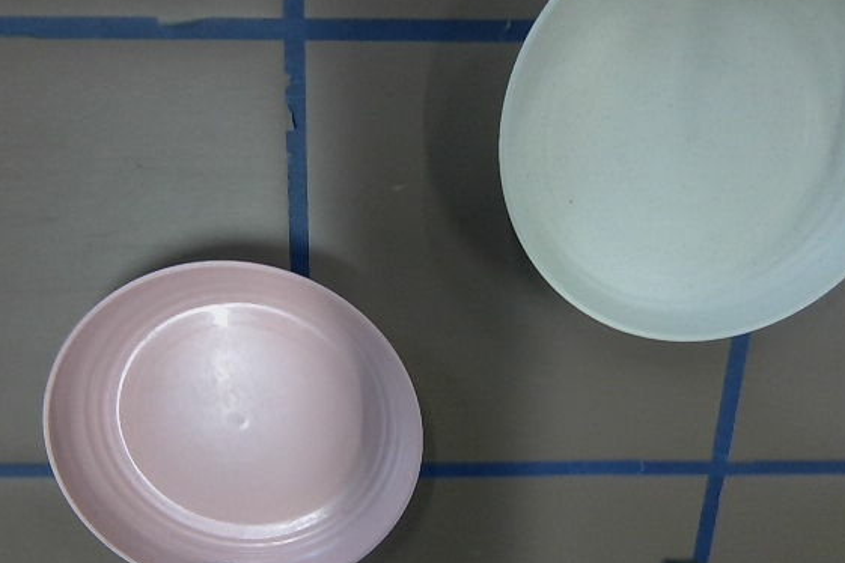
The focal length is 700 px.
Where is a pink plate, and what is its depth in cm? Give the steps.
Position in the image: (231, 416)
Endpoints: (45, 395), (421, 458)
Size in pixels = √((421 − 45)² + (458 − 395)²) = 381 px
Real size ≈ 20.3 cm
Distance = focal length × real size / size in pixels = 700 × 20.3 / 381 = 37.3 cm
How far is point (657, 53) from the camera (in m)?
0.332
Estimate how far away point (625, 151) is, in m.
0.347
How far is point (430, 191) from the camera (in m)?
0.359
